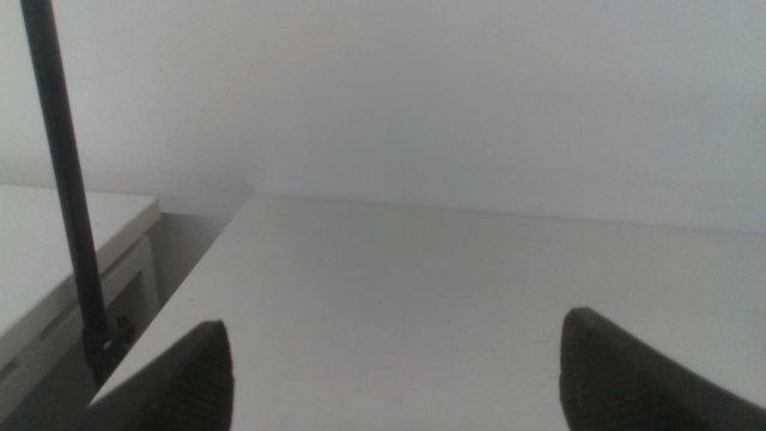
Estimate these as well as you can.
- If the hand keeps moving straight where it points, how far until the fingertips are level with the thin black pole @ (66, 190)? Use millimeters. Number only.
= 306
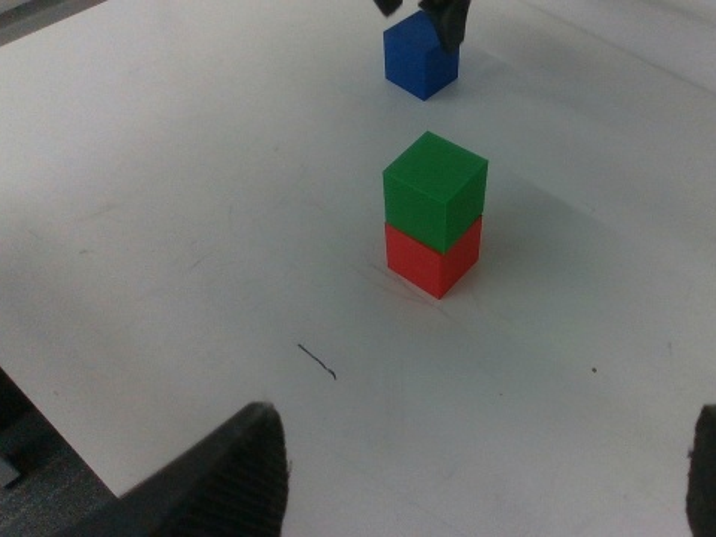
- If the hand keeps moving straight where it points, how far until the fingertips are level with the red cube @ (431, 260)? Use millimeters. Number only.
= 343
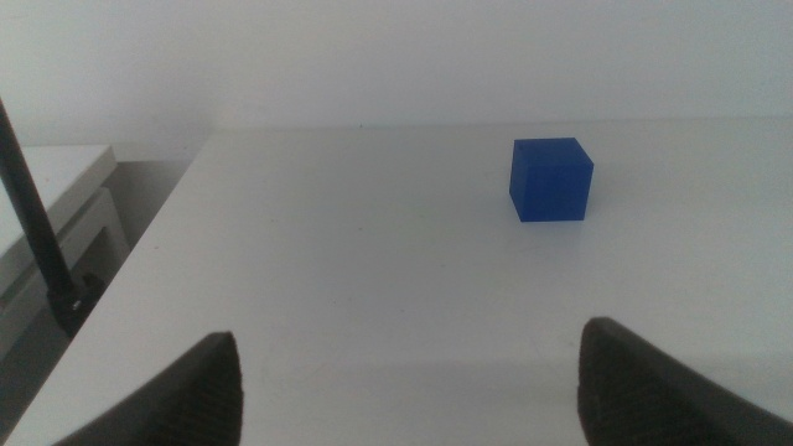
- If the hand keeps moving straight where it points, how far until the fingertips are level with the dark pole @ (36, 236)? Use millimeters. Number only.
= 308
